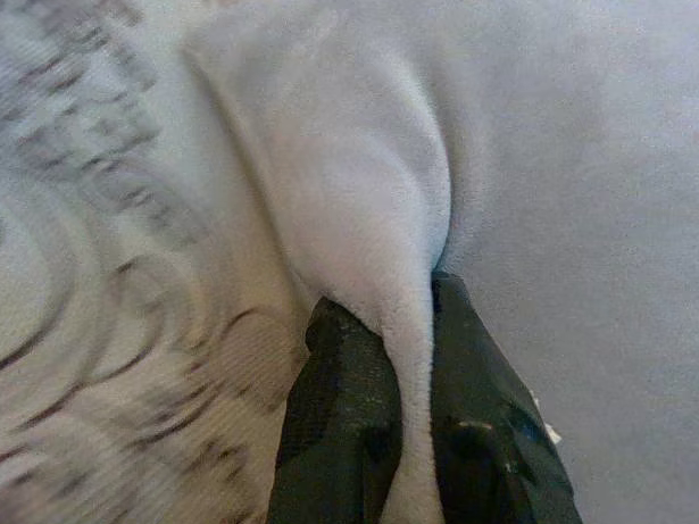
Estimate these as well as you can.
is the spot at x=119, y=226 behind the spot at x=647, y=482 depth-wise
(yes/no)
yes
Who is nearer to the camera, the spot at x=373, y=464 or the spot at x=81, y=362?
spot at x=373, y=464
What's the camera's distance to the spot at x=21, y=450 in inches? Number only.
3.0
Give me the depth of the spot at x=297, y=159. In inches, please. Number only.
4.0
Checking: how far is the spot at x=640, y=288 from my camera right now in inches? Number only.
3.5
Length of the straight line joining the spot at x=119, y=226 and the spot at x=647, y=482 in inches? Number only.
4.6
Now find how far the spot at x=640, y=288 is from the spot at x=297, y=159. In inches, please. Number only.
3.0
